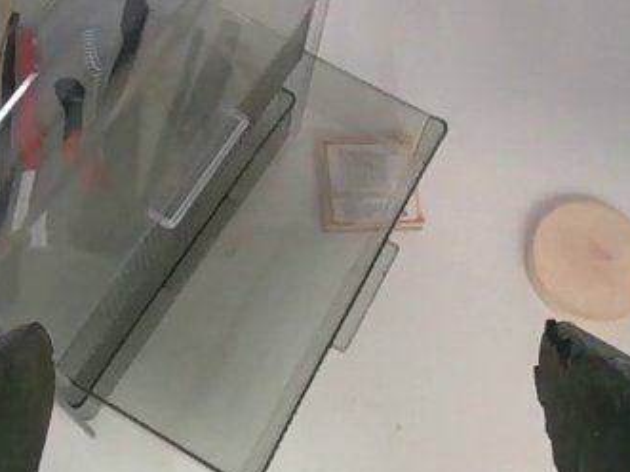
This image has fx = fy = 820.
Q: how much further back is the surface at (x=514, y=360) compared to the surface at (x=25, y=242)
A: 0.139 m
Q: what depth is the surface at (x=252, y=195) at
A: 0.571 m
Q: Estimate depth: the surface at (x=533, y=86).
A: 0.635 m
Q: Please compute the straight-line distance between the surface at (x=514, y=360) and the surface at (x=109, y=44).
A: 0.329 m
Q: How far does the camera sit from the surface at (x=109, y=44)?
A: 0.461 m
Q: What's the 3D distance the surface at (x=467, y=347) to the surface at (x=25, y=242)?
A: 0.294 m
